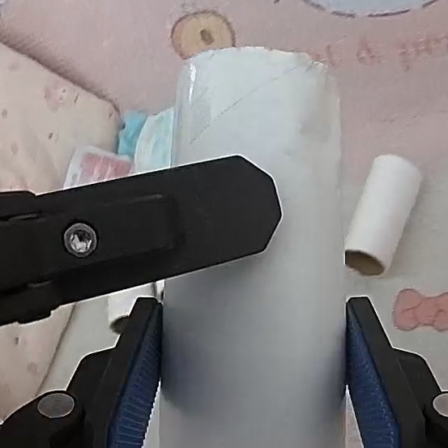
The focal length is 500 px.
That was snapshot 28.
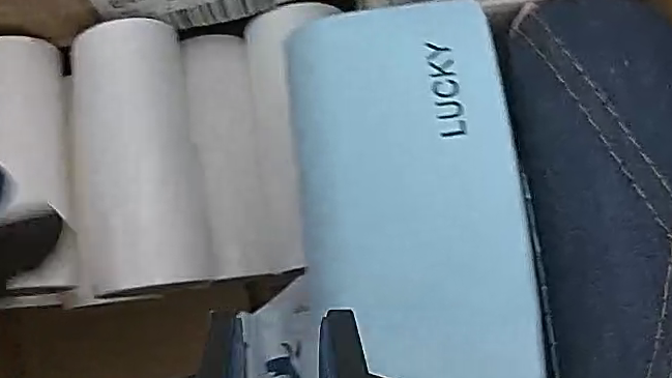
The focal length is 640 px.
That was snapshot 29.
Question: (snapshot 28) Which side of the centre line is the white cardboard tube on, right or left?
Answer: right

